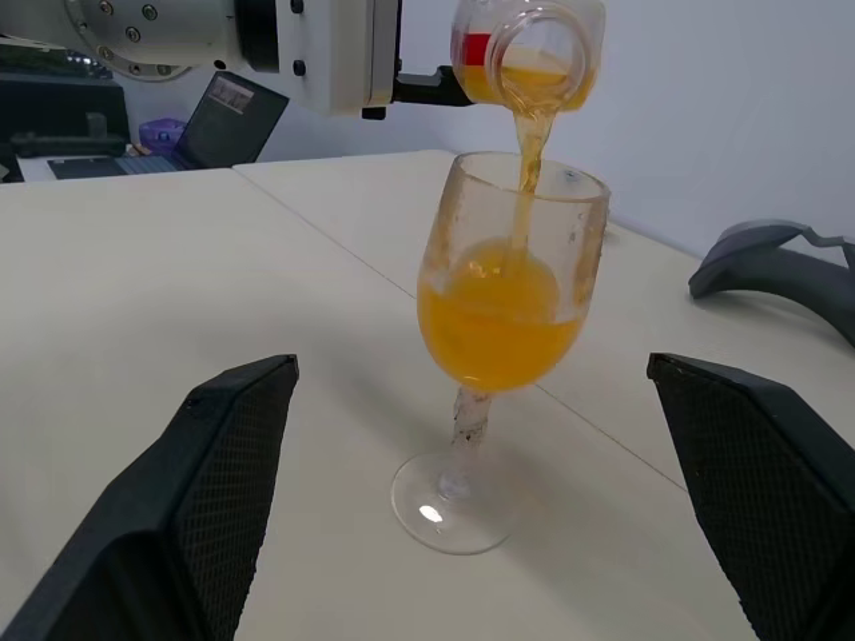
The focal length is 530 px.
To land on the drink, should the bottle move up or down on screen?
down
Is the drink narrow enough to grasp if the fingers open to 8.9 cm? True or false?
true
